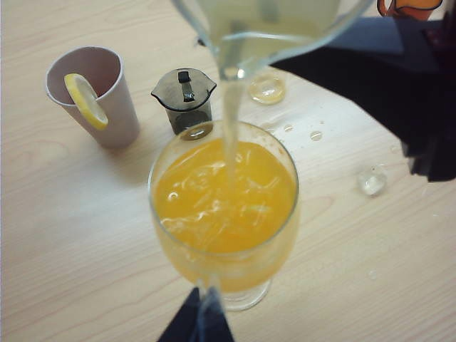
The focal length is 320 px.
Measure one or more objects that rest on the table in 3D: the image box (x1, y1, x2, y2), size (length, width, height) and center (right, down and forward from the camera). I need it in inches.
small transparent black pitcher: [151, 68, 217, 135]; [2.4, 2.4, 2.4]; [-1.8, -2.9, 14.6] in

